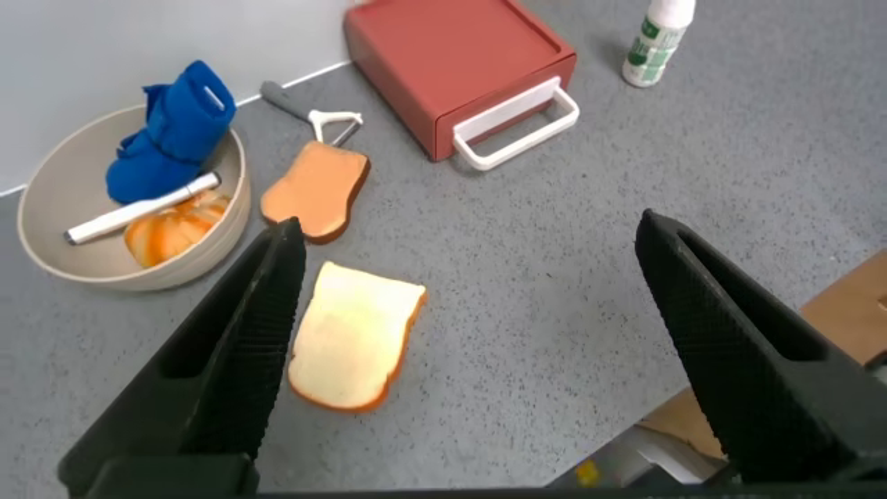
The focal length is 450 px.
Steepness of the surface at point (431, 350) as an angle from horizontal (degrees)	0
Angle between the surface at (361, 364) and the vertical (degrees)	89
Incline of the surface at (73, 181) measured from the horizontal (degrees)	67
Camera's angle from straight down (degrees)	27
